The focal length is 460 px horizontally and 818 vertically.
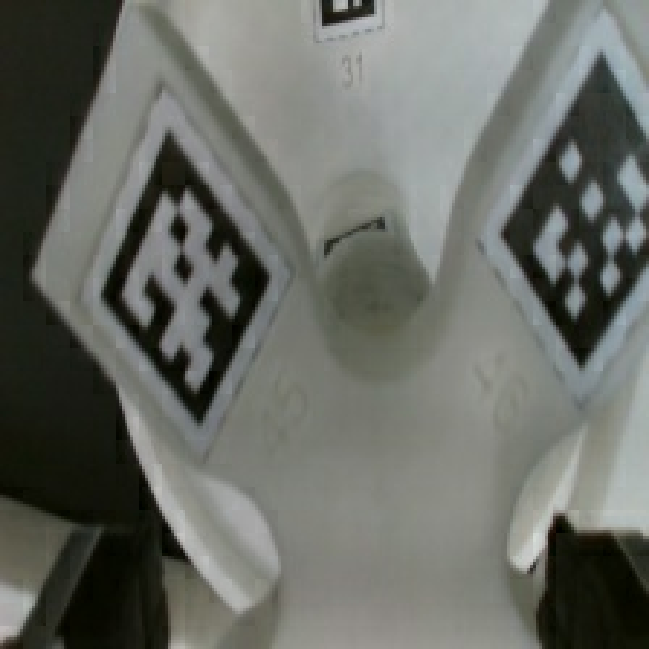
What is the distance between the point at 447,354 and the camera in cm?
7.4

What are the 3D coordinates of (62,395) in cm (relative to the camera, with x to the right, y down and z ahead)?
(-11.9, 1.9, 20.5)

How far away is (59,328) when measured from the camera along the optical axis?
19.9 cm

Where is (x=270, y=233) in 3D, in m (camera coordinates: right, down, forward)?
(-0.009, -0.008, 0.071)

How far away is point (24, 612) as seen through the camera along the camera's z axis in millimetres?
192

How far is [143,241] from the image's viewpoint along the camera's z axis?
7.2 centimetres

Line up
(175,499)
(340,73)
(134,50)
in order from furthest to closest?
1. (175,499)
2. (340,73)
3. (134,50)

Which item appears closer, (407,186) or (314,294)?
(314,294)

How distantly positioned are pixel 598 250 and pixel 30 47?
19.4 centimetres

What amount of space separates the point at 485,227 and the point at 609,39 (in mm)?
22

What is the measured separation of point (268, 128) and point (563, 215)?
12.8cm

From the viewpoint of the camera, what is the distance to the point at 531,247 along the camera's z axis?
70 millimetres

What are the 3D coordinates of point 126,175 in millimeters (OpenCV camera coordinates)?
(-31, -12, 70)

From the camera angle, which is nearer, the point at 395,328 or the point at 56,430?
the point at 395,328

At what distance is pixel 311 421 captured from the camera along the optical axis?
0.077 meters

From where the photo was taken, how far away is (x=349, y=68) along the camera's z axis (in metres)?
0.173

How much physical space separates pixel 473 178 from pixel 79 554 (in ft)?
0.237

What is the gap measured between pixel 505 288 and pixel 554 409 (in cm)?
1.5

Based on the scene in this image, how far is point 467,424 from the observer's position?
7.6 centimetres

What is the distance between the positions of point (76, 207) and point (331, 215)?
0.385 ft

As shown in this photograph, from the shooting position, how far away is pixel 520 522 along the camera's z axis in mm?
202

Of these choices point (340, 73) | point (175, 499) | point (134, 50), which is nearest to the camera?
point (134, 50)
